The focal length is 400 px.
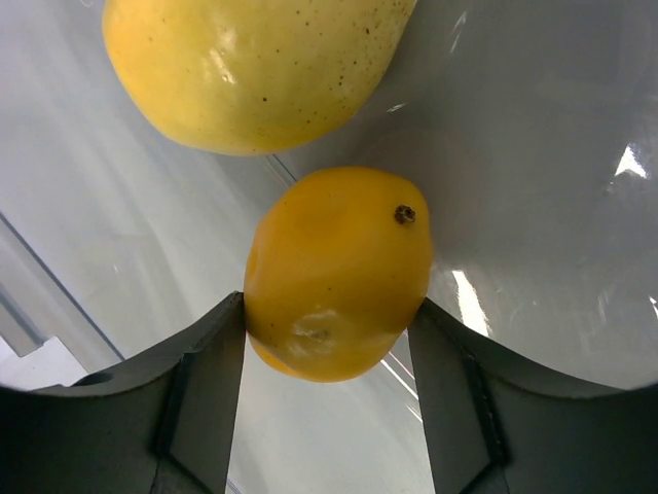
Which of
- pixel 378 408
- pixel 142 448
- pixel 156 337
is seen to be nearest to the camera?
pixel 142 448

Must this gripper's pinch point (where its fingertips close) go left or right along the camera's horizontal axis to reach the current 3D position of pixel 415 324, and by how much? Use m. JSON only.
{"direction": "right", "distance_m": 0.030}

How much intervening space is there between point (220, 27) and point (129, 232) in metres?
0.21

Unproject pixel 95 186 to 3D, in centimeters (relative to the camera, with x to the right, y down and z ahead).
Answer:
(-15.4, -4.2, 25.9)

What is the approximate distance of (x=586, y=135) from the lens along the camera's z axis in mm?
122

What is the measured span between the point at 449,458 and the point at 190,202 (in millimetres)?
180

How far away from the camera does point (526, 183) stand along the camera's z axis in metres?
0.14

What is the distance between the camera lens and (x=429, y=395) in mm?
119

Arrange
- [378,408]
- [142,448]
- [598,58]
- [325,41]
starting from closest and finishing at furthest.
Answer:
[142,448], [325,41], [598,58], [378,408]

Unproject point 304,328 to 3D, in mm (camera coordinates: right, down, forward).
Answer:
(-8, 22, 113)

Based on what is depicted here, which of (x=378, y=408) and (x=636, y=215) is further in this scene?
(x=378, y=408)

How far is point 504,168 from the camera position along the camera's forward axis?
137 millimetres

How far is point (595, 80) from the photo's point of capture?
11.5cm

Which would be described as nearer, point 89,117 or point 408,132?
point 408,132

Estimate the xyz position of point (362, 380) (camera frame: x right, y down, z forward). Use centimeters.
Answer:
(1.5, 6.8, 21.3)

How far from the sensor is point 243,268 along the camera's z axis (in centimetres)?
22.2

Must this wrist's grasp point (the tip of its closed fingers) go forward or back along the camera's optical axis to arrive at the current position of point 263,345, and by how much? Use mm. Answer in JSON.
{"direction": "back", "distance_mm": 25}

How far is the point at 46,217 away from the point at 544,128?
34.0 cm

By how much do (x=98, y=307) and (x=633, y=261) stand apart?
35.5 cm

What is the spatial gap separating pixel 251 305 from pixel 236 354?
0.02 metres

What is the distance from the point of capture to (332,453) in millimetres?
254

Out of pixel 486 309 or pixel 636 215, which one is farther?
pixel 486 309

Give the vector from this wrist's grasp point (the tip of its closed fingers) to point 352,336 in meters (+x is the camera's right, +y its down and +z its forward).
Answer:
(0.007, 0.004, -0.035)

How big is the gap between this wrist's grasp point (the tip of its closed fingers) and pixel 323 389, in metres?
0.10

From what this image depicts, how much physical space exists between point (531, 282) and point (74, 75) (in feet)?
0.84

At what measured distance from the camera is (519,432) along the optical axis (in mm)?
62

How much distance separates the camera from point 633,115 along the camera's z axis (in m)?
0.12
